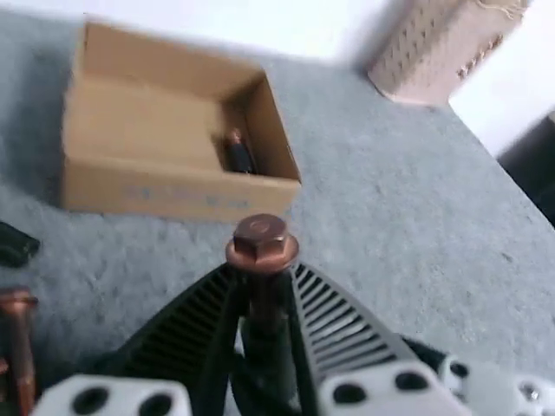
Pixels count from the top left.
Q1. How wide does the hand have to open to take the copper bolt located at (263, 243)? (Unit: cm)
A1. Looks like 2.0 cm.

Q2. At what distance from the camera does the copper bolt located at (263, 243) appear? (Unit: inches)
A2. Its depth is about 4.5 in.

